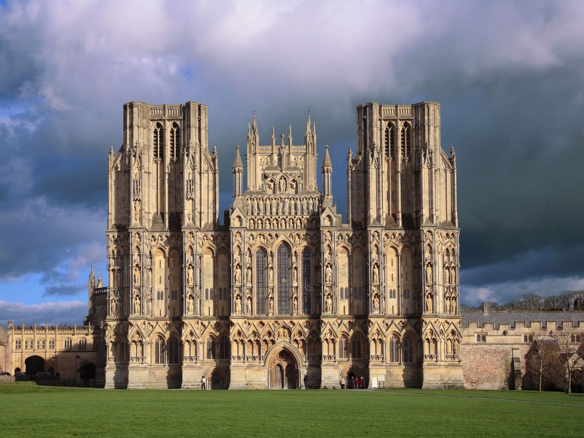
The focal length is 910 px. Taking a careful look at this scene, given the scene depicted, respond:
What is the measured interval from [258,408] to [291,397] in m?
13.9

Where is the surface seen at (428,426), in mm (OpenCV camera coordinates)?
(5476, 8350, 36829)

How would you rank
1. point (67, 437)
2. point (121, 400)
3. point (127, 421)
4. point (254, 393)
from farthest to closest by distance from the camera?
point (254, 393), point (121, 400), point (127, 421), point (67, 437)

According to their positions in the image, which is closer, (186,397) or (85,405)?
(85,405)

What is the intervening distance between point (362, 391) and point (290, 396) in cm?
1467

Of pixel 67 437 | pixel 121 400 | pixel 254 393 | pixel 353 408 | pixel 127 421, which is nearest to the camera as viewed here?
pixel 67 437

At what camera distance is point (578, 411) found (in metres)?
46.8

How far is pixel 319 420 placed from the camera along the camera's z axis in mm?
39571

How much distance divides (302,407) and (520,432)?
53.6 ft

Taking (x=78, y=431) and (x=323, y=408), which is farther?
(x=323, y=408)

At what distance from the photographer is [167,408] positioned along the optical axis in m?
47.0

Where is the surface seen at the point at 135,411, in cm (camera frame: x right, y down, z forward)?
(-769, 943, 4480)

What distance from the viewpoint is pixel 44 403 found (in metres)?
51.4

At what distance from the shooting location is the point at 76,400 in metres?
56.5

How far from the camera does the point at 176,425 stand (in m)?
36.8

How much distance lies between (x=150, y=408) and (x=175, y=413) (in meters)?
3.70

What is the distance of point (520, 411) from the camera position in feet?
151

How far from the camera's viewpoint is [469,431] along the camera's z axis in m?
35.1

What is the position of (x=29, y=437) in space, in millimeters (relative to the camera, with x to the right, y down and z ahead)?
(-9351, 7780, 32524)

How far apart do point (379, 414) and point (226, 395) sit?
91.0 feet

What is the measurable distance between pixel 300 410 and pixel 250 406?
4450 mm

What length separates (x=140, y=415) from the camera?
138ft
